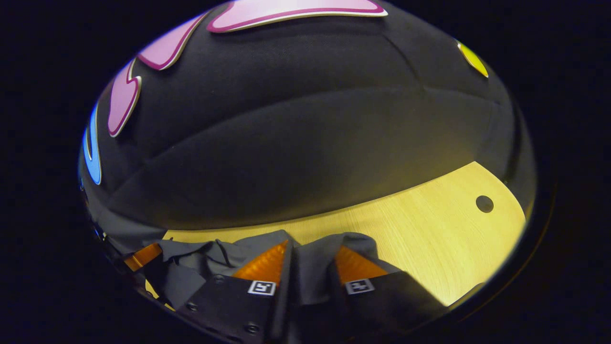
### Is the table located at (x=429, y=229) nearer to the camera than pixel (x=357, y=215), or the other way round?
the table located at (x=429, y=229)

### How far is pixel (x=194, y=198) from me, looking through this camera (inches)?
7.8 inches

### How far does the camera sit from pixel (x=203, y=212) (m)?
0.232 metres

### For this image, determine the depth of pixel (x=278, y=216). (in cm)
25.7 centimetres

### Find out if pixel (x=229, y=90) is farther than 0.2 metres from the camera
no

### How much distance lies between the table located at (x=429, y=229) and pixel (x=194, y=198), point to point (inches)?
15.6 inches

